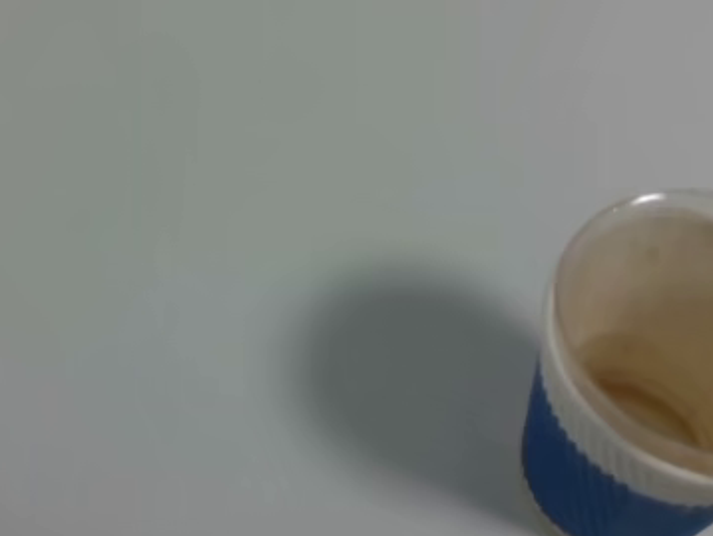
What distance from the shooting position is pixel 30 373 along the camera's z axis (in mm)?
421

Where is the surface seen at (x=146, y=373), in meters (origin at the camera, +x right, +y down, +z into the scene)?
(-0.074, 0.037, 0.425)

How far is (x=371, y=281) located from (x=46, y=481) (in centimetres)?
13.7

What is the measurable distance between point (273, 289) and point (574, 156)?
0.437 feet

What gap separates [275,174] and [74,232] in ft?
0.267

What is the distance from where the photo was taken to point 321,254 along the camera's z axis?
17.97 inches

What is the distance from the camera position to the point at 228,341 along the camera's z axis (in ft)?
1.424

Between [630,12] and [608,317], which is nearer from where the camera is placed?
[608,317]

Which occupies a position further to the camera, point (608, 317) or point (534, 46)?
point (534, 46)

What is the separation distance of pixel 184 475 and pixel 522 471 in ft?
0.371

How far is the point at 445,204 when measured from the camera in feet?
1.547

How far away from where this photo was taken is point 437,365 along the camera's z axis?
435 mm

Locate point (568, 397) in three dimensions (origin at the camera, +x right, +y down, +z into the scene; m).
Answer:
(0.057, 0.035, 0.336)

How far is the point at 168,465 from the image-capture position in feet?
1.334

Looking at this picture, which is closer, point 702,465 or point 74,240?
point 702,465

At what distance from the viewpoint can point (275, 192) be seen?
1.538 feet

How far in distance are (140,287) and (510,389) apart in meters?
0.138

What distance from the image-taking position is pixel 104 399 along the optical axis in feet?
1.371

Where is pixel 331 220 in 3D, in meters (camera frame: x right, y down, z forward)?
(-0.009, -0.018, 0.464)

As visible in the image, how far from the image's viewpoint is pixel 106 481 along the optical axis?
40.2 cm

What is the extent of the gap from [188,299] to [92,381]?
0.152 feet
